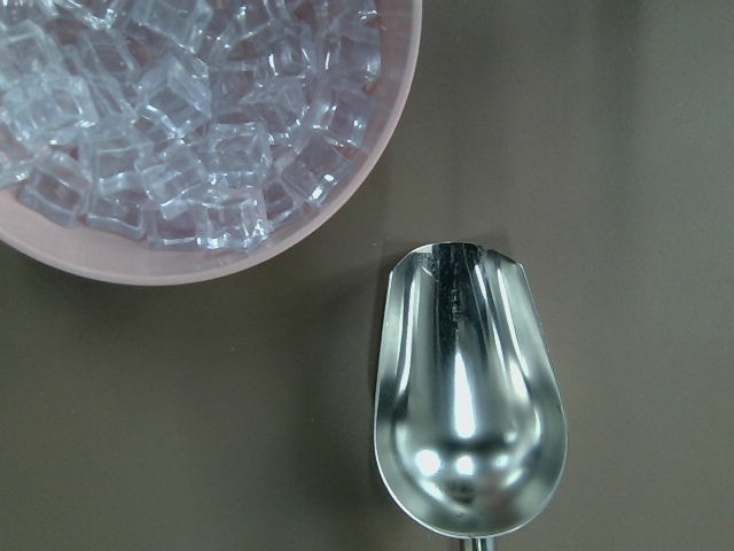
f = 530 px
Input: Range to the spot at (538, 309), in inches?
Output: 11.9 in
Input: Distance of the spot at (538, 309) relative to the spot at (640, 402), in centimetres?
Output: 8.2 cm
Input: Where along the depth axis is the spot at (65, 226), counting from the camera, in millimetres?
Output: 225 mm
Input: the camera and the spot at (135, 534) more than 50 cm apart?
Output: No
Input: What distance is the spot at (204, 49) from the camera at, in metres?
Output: 0.237 m
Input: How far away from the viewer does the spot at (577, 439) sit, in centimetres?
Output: 31.0 cm
